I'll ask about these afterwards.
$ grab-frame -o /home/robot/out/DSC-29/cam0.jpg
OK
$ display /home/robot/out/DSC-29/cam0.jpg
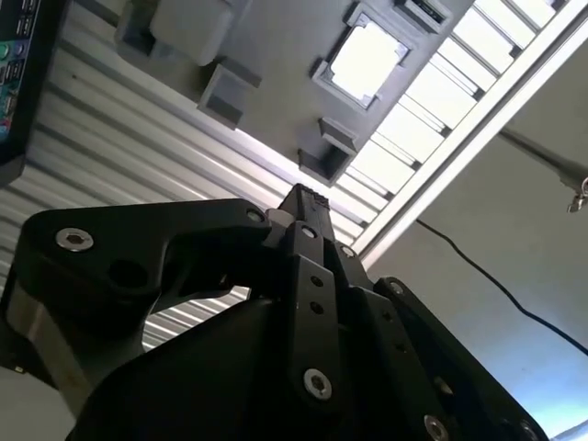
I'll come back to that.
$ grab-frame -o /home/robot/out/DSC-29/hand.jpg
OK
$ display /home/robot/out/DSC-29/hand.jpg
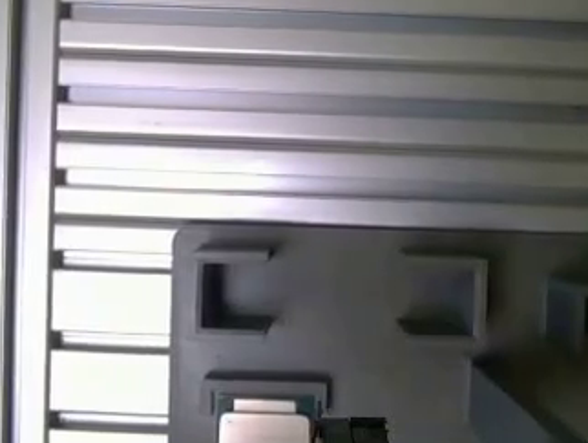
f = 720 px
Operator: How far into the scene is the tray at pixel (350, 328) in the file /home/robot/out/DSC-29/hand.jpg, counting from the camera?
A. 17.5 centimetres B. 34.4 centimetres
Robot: B
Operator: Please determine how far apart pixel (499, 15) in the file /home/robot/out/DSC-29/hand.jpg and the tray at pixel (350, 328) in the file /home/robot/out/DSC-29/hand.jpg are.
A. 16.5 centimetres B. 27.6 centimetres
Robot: A
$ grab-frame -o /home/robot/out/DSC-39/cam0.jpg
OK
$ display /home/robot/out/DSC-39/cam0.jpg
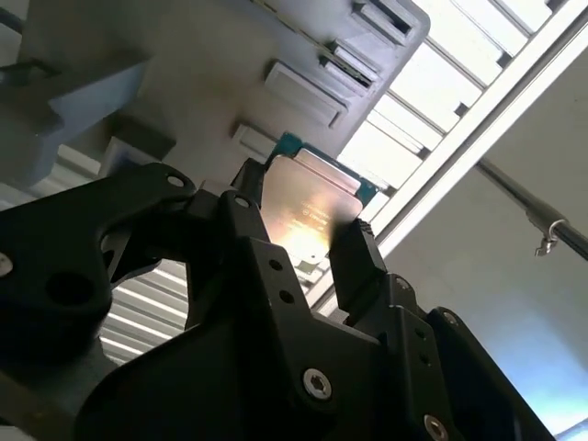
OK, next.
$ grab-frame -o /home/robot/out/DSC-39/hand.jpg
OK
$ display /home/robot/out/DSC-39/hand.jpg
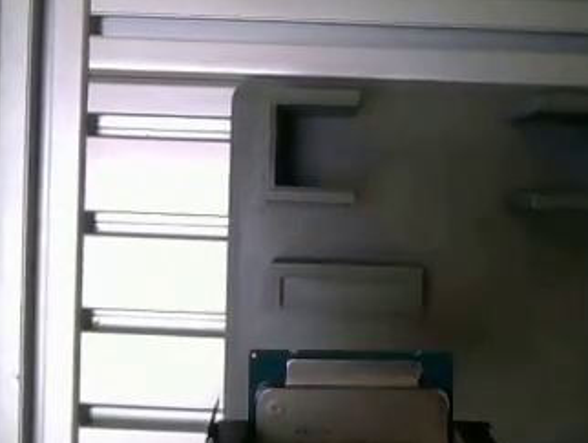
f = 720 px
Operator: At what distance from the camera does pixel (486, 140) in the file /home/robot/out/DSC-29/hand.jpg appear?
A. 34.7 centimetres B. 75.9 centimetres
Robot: A
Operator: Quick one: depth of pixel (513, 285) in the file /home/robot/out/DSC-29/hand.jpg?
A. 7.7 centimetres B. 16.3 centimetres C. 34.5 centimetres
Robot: C
